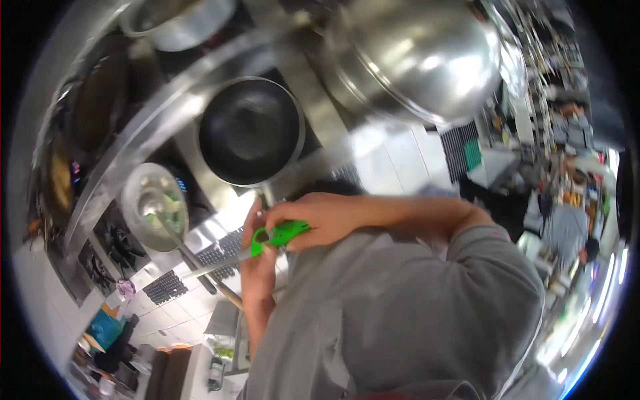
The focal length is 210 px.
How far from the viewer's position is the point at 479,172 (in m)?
1.760

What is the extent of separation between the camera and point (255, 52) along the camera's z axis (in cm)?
57.5

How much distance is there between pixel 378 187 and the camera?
172.5cm

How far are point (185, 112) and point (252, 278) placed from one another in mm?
558

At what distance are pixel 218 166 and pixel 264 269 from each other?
0.344 m

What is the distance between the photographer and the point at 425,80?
32.1cm

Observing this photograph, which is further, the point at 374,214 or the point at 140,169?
the point at 140,169

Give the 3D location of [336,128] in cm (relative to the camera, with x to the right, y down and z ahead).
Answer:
(4.8, -20.9, 60.1)

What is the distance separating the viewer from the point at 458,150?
1.691 m

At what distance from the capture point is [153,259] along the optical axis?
607 millimetres

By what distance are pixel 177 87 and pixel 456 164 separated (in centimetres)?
221.6

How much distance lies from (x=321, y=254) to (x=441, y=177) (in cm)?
178.5

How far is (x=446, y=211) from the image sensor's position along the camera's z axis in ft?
1.002

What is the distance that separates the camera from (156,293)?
4.744 ft

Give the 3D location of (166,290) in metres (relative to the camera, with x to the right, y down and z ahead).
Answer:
(-1.540, 0.935, 1.459)

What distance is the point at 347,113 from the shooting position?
1.907 feet

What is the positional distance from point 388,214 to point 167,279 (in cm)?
210.4

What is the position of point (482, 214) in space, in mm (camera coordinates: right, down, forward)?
(301, 32, 293)

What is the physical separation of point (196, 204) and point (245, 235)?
0.406 meters
